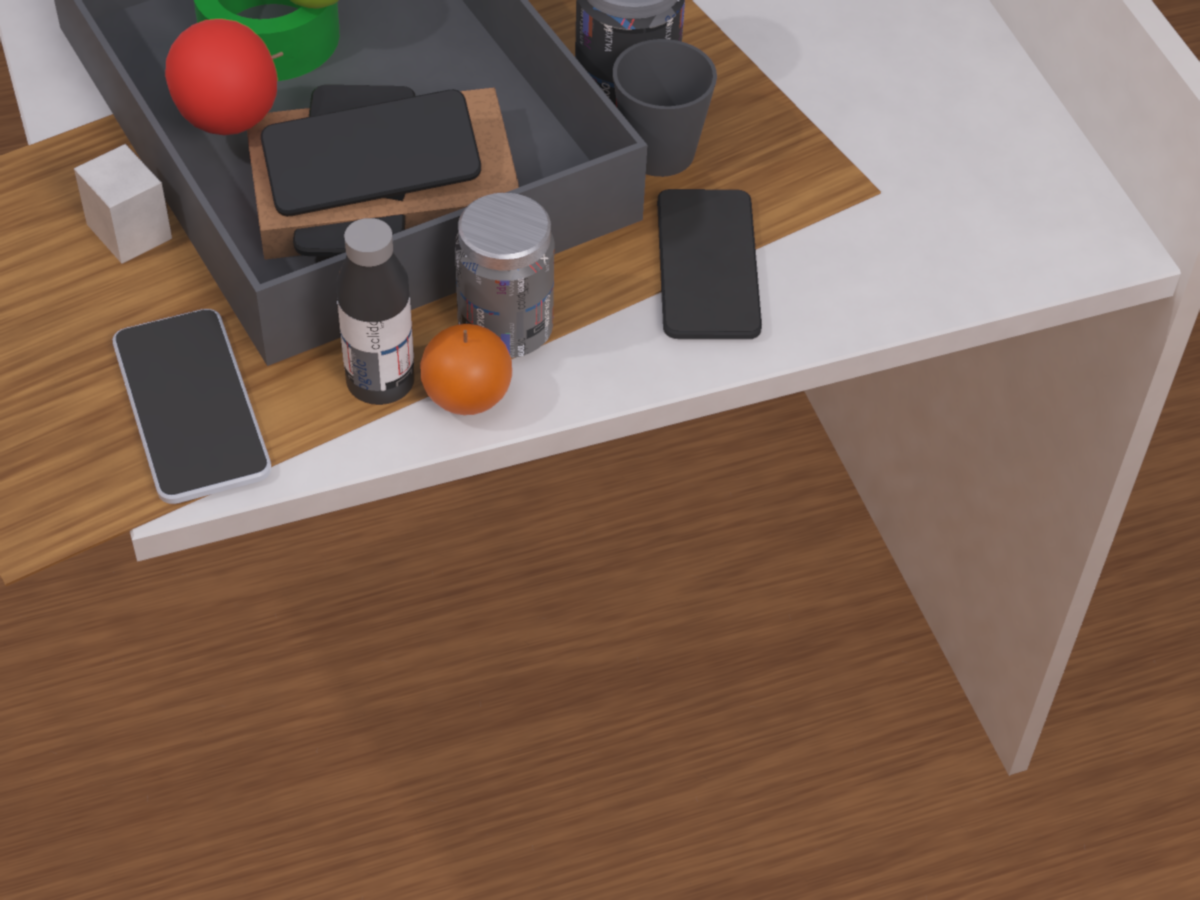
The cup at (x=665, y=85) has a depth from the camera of 5.2 ft.
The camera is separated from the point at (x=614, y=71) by 5.0 ft.
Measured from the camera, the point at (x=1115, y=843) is 6.7 ft away.
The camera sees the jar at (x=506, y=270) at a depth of 4.5 ft.
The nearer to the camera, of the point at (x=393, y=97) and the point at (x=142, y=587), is the point at (x=393, y=97).
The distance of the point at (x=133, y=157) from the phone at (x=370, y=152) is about 0.5 ft.
